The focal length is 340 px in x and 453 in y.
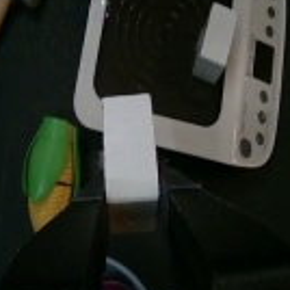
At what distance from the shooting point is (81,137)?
12.28 inches

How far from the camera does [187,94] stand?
11.35 inches

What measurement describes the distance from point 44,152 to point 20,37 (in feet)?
0.341

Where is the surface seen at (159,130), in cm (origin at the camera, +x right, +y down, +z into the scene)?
(1.1, -0.9, 28.4)

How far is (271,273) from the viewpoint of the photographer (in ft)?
0.246

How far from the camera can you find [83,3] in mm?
327

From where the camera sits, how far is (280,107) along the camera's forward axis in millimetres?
320

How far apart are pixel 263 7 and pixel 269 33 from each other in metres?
0.018

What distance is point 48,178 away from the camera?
271mm

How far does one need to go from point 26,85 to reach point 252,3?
0.699 ft

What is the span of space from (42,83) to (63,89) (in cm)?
2.2

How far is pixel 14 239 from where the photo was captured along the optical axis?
0.988 ft

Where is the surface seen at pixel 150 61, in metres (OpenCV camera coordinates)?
(0.004, -0.054, 0.291)

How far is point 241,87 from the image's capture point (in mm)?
290
